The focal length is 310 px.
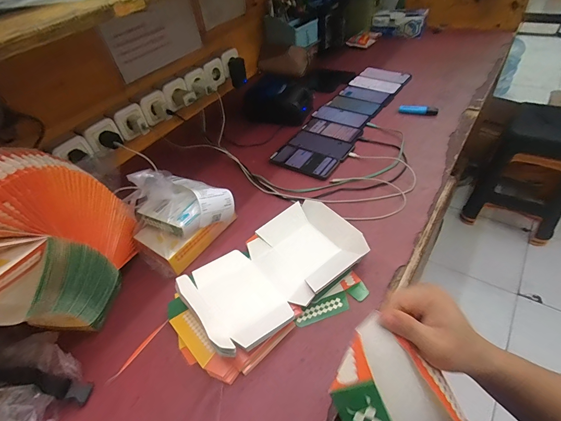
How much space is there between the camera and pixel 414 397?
0.269 m

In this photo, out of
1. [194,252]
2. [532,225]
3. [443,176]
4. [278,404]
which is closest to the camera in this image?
[278,404]

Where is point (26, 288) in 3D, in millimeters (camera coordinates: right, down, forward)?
(-390, 120, 477)

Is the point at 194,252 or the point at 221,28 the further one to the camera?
the point at 221,28

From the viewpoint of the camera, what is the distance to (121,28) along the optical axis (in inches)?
31.10

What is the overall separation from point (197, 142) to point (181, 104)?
154mm

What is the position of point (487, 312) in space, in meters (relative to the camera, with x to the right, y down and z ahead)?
(0.922, 0.455, 1.383)

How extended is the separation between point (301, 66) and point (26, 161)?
3.243 feet

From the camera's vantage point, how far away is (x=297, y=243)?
1.932 feet

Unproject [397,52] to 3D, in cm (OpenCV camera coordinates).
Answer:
(46.0, -62.3, 123.9)

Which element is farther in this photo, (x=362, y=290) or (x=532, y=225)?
(x=532, y=225)

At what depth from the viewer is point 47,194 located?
0.424m

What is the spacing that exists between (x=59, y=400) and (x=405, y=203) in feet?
2.286

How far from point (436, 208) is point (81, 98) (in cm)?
86.9

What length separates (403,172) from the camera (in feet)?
2.356

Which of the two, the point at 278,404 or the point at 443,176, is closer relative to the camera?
the point at 278,404

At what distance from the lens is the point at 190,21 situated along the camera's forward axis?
3.079 feet

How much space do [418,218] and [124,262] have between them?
59.0 centimetres

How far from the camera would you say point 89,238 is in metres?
0.517

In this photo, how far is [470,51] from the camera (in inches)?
41.76

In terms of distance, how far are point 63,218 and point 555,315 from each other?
1.735 meters

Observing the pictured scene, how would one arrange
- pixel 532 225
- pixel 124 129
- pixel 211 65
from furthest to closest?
1. pixel 532 225
2. pixel 211 65
3. pixel 124 129

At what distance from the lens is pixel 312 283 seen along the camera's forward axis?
52.8 cm
